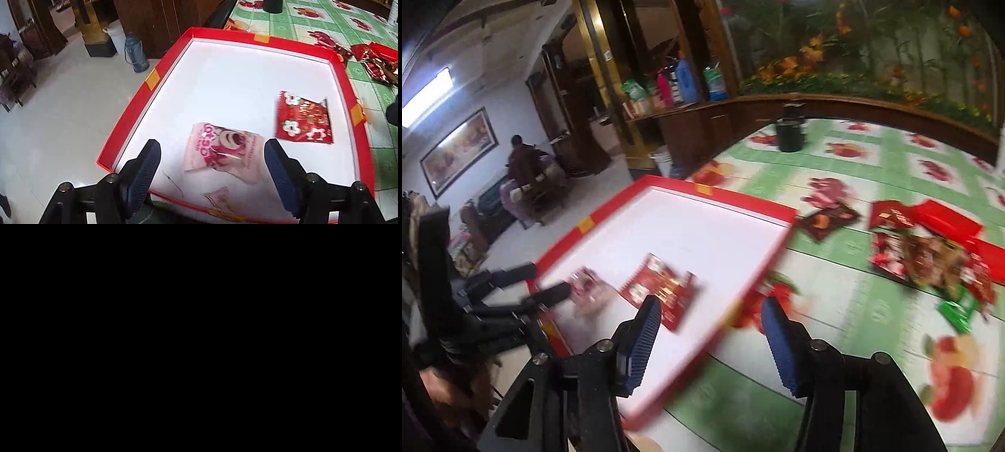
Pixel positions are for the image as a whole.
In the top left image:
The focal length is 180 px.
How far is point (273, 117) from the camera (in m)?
0.193
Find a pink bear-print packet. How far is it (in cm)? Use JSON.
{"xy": [224, 151], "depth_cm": 14.4}
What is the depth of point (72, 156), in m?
0.983
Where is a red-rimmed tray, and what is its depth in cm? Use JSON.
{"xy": [342, 75], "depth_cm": 21.7}
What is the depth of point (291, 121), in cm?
17.4
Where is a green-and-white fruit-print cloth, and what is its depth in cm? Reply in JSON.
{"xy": [314, 20], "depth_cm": 40.9}
